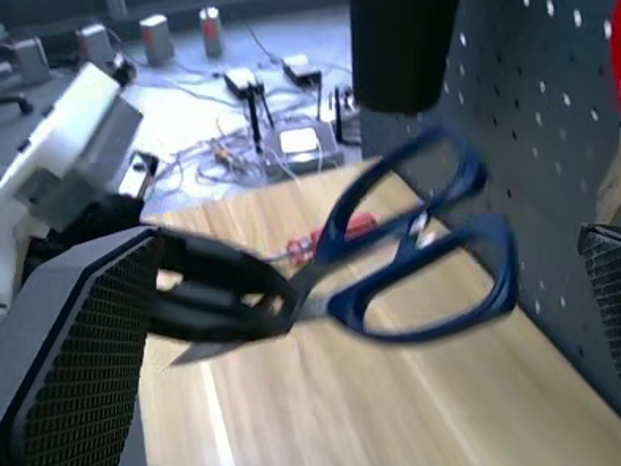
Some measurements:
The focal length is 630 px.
> Depth reading at pixel (x=38, y=261)? (Unit: cm) No need to be exact. Reply in plain English.
It's about 24 centimetres away.
> Taking depth into account, what's the distance between pixel (x=525, y=304) and pixel (x=38, y=261)? (Unit: cm) No need to be exact. Reply in plain English.
roughly 36 centimetres
> How far from the camera would you say pixel (x=229, y=383) is? (Unit: cm) No need to be exact. Reply in plain English.
45 centimetres from the camera.
> Which has the larger distance to the camera, pixel (x=525, y=304) or pixel (x=577, y=101)? Reply in plain English.
Looks like pixel (x=525, y=304).
